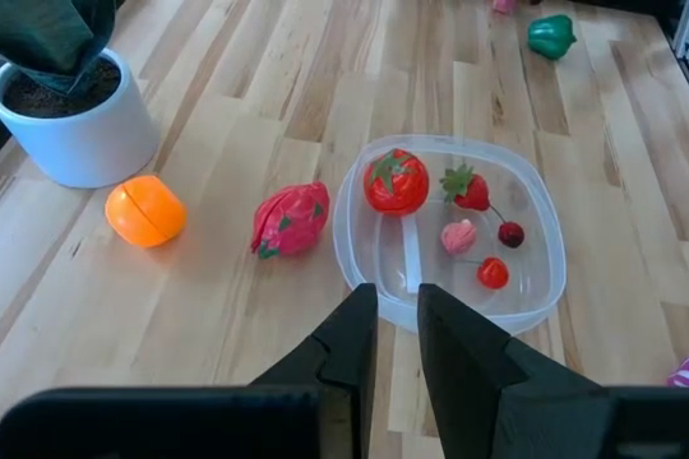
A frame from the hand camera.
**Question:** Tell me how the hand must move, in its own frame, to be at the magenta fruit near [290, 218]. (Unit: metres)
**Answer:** Move the gripper 0.067 metres to the left, 0.036 metres down and 0.190 metres forward.

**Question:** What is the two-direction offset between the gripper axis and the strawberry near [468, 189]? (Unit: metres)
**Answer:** To center the strawberry near [468, 189] on the tool axis, the gripper moves 0.075 metres to the right and 0.028 metres down.

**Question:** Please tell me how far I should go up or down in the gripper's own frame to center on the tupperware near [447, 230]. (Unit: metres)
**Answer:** In the gripper's own frame, the vertical correction needed to align with the tupperware near [447, 230] is 0.060 metres down.

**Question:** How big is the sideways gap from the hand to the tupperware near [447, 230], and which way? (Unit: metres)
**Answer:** Something like 0.056 metres to the right.

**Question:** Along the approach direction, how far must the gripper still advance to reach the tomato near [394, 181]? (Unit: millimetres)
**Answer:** It's 202 millimetres.

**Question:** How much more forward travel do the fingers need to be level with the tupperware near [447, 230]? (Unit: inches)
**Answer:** Looks like 9.1 inches.

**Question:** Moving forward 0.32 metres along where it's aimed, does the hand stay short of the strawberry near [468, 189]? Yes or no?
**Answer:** No

